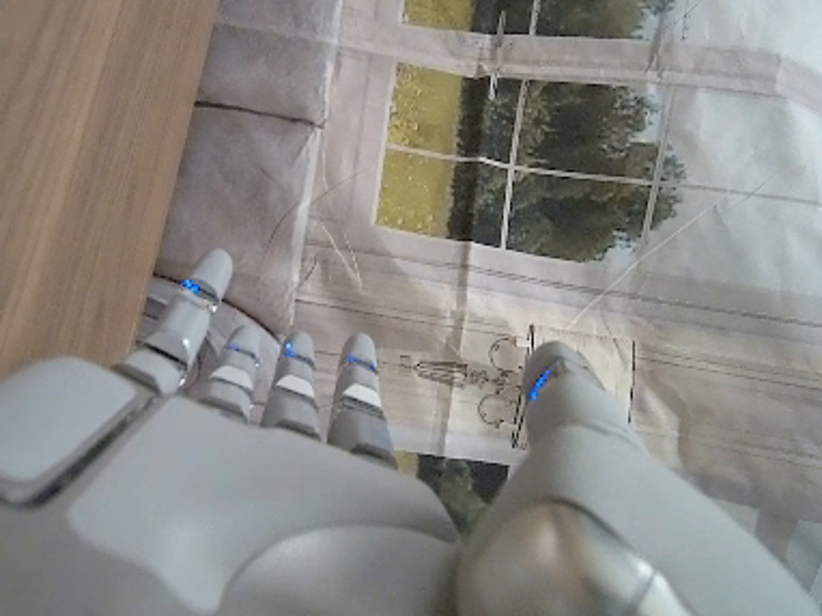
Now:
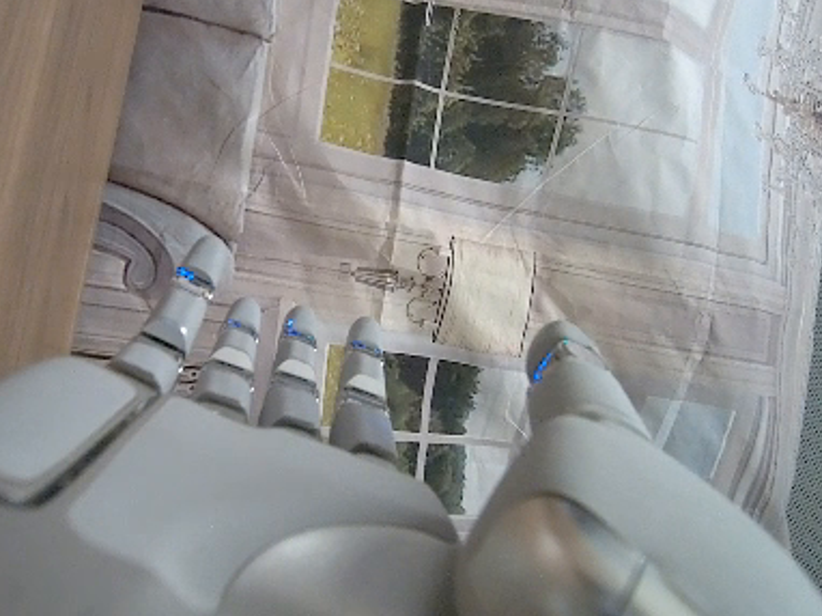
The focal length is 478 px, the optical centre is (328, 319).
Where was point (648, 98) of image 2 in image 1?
[764, 160]
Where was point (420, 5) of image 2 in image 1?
[483, 79]
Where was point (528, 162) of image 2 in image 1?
[617, 238]
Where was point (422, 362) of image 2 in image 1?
[500, 471]
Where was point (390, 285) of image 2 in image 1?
[458, 380]
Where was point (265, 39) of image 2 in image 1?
[318, 125]
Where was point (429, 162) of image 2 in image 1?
[499, 243]
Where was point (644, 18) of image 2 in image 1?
[750, 73]
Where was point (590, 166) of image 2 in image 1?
[696, 240]
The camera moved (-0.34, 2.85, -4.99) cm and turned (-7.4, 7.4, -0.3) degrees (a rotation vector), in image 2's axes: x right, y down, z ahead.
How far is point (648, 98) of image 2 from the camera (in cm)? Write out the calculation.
Same point in image 1: (764, 160)
Lens distortion: small, but non-square pixels can throw off triangulation
Depth ≈ 50.7 cm
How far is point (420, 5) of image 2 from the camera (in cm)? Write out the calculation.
Same point in image 1: (483, 79)
Lens distortion: small, but non-square pixels can throw off triangulation
Depth ≈ 49.9 cm
